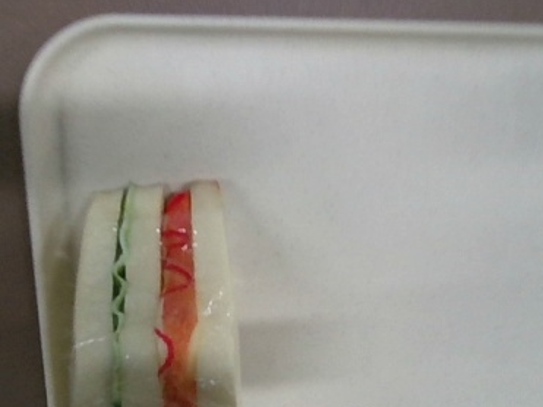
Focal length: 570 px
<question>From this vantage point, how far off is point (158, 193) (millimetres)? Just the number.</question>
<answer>209</answer>
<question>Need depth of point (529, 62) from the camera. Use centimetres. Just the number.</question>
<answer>22.0</answer>
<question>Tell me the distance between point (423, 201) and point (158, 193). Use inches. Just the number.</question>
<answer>4.1</answer>
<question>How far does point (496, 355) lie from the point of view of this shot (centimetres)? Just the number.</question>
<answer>25.0</answer>
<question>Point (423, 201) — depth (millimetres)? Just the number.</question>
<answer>228</answer>
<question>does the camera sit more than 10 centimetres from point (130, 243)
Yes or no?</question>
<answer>Yes.</answer>
